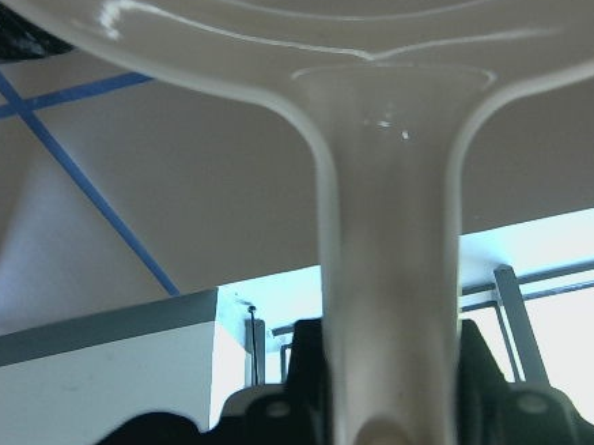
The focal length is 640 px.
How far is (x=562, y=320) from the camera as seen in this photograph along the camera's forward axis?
1.970 m

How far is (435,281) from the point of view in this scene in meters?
0.135

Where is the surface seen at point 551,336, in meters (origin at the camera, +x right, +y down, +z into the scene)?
(0.795, 0.358, 1.952)

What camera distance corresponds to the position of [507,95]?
5.55 inches

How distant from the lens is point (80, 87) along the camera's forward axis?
41.4 centimetres

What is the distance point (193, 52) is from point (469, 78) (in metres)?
0.067

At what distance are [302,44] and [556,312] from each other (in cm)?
202.6

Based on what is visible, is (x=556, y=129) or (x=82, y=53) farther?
(x=556, y=129)

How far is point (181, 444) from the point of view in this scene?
0.105 metres

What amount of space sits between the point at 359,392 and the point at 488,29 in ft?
0.342

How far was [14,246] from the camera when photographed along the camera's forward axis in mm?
535

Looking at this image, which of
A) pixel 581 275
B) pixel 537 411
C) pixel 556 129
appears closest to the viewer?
pixel 537 411

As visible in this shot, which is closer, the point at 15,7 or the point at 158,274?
the point at 15,7

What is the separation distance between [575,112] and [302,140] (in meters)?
0.198

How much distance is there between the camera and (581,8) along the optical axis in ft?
0.527

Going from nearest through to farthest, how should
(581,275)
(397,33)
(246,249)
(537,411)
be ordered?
(537,411) → (397,33) → (246,249) → (581,275)

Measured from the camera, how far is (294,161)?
471mm

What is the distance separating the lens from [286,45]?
171 millimetres

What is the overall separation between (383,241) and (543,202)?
42.4 centimetres

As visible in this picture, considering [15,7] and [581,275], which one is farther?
[581,275]

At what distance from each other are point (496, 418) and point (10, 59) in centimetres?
24.9

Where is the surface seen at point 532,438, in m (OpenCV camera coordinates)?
(0.036, 0.033, 0.096)

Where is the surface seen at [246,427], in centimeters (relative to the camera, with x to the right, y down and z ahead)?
(-0.8, 3.4, 10.6)
